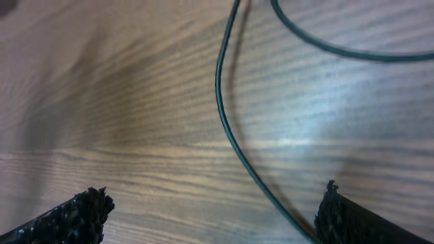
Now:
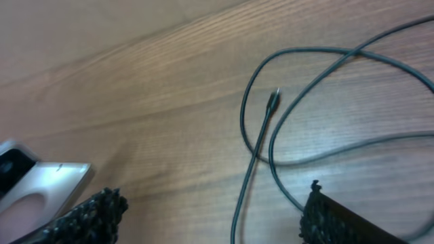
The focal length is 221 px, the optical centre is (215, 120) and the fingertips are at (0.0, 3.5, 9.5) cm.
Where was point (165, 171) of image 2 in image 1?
[142, 37]
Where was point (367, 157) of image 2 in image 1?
out of view
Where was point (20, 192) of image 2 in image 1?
out of view
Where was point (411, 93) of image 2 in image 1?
out of view
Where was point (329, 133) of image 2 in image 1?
out of view
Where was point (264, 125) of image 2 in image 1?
out of view
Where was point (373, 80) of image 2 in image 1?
out of view
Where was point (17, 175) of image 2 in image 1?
out of view
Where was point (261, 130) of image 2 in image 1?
out of view
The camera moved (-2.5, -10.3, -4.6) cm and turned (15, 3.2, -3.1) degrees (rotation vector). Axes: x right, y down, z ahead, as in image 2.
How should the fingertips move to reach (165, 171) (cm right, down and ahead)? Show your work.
Same point in image 1: (142, 37)
Lens distortion: small
Corrected for the turn = (142, 37) rotated by (-15, -3.2, 3.1) degrees = (136, 94)
Disparity in y = 94 - 171 = -77 px
Pixels from centre = 94 - 120 = -26 px
Depth = (focal length * move down - pixels from centre * move ahead) / disparity = (221 * (-10.3) - (-26) * (-4.6)) / (-77) = (-2276.3 - 119.6) / (-77) = -2395.9 / (-77) = 31.1 cm
Right of the camera = (x - centre x) * depth / focal length = (165 - 215) * 31.1 / 221 = -7.0 cm
Down from the camera = (y - centre y) * depth / focal length = (171 - 120) * 31.1 / 221 = 7.2 cm
Offset = (right, down, depth) - fingertips = (-7.0, 7.2, 31.1) - (0.0, 3.5, 9.5) = (-7.0, 3.7, 21.6) cm
Between the fingers? no
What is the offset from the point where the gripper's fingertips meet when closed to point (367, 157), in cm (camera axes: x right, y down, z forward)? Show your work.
Same point in image 1: out of view, so can't triangulate
Depth by eye: about 21.9 cm
Right of the camera: about 15.3 cm
Down from the camera: about 3.7 cm
Offset = (right, down, depth) - fingertips = (15.3, 3.7, 21.9) - (0.0, 3.5, 9.5) = (15.3, 0.2, 12.4) cm
Between the fingers? no
